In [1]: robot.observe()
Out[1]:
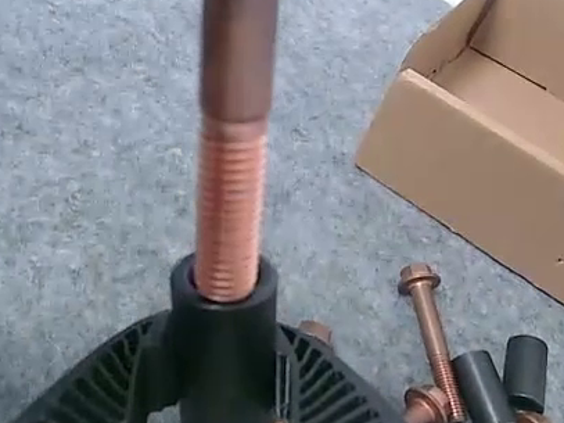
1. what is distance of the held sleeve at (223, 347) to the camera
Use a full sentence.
From where the picture was taken, the held sleeve at (223, 347) is about 11.3 centimetres away.
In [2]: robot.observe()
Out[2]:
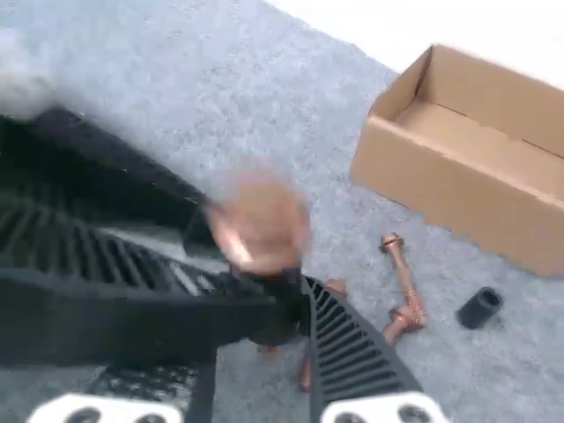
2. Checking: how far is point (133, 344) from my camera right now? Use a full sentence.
Seen from the camera, point (133, 344) lies at a depth of 7.9 centimetres.
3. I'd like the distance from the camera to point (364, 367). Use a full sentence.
The depth at point (364, 367) is 8.7 centimetres.
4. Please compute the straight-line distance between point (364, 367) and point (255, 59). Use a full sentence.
distance from point (364, 367) to point (255, 59) is roughly 45.9 centimetres
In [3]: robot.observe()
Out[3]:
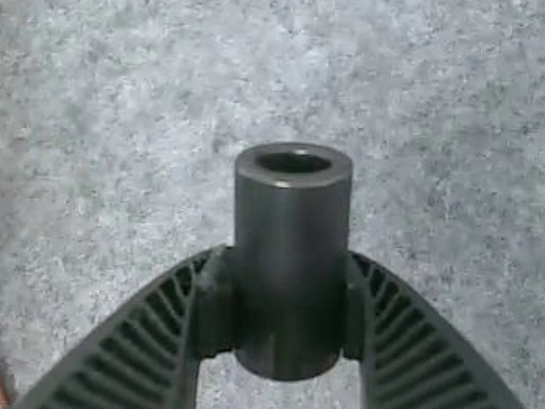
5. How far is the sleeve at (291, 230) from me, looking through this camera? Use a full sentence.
From where the picture was taken, the sleeve at (291, 230) is about 11.0 centimetres away.
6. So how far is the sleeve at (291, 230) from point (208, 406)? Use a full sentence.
The segment joining the sleeve at (291, 230) and point (208, 406) has a length of 13.9 centimetres.
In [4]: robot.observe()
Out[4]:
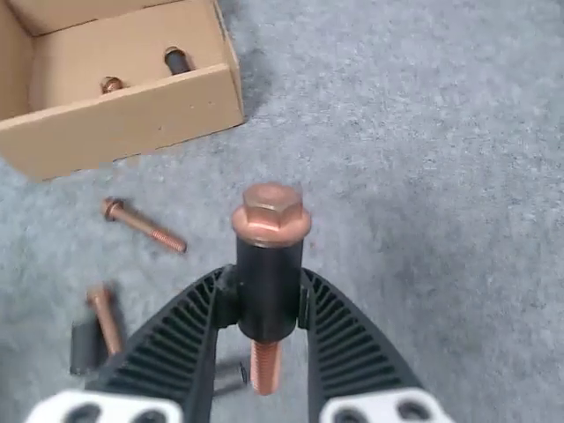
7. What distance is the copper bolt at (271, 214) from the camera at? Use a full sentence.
The distance between the lens and the copper bolt at (271, 214) is 10.6 centimetres.
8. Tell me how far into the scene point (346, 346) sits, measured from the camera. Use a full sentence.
In camera coordinates, point (346, 346) has a depth of 9.4 centimetres.
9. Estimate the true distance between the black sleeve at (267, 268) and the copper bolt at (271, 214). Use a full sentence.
The distance from the black sleeve at (267, 268) to the copper bolt at (271, 214) is 1.6 centimetres.
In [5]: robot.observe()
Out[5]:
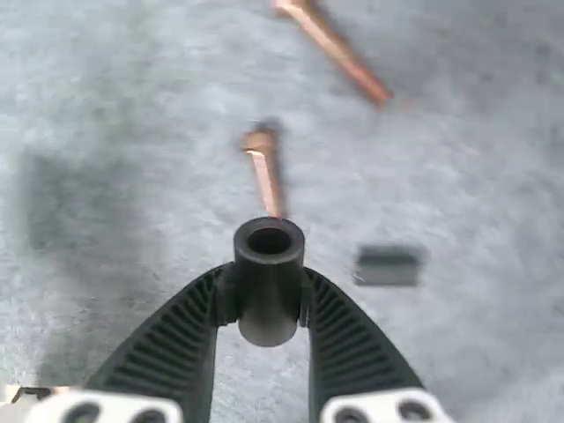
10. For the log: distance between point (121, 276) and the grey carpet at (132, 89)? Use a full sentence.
The estimated distance from the grey carpet at (132, 89) to point (121, 276) is 11.2 centimetres.
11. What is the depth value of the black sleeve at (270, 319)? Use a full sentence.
The distance between the lens and the black sleeve at (270, 319) is 11.2 centimetres.
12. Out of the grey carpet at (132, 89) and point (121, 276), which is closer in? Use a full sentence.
Of the grey carpet at (132, 89) and point (121, 276), nearest the camera position is the grey carpet at (132, 89).
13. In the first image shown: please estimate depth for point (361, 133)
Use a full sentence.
Relative to the camera, point (361, 133) sits at a depth of 37.7 centimetres.
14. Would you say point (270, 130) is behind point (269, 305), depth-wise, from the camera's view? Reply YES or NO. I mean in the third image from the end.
YES
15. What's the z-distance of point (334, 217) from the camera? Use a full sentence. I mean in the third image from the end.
Judging by eye, point (334, 217) is 11.2 centimetres from the camera.
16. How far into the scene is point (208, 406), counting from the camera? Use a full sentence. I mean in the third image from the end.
Point (208, 406) sits 23.3 centimetres from the camera.
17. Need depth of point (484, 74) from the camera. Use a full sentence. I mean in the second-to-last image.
Seen from the camera, point (484, 74) lies at a depth of 36.2 centimetres.
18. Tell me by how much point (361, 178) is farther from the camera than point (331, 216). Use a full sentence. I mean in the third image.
Relative to point (331, 216), point (361, 178) is further back by 13.1 centimetres.
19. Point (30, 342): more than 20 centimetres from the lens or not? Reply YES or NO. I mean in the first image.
YES
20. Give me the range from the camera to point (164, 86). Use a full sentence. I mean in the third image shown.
Measured from the camera, point (164, 86) is 27.7 centimetres away.
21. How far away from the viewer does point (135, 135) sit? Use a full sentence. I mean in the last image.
The depth of point (135, 135) is 21.8 centimetres.
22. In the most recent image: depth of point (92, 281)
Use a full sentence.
The picture puts point (92, 281) at a depth of 24.8 centimetres.
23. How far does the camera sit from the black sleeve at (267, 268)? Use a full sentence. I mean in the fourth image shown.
Seen from the camera, the black sleeve at (267, 268) lies at a depth of 11.1 centimetres.
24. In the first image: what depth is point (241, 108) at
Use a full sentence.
The camera sees point (241, 108) at a depth of 9.3 centimetres.
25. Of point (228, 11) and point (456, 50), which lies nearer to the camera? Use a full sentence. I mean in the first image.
From the camera's viewpoint, the closer of point (228, 11) and point (456, 50) is point (228, 11).
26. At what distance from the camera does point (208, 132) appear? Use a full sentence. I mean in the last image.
Measured from the camera, point (208, 132) is 21.6 centimetres away.
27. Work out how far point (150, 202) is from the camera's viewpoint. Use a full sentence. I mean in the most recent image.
Point (150, 202) appears at a camera distance of 23.0 centimetres.
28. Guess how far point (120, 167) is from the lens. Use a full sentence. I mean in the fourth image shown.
Point (120, 167) is at a depth of 33.9 centimetres.
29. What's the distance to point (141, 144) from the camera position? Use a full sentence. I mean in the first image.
The distance between the lens and point (141, 144) is 32.2 centimetres.
